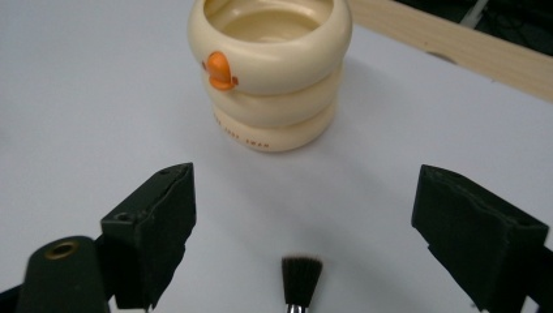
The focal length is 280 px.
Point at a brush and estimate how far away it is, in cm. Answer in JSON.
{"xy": [300, 273], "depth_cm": 16.9}
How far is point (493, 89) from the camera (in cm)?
25.2
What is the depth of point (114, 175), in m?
0.22
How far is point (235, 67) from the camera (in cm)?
15.2
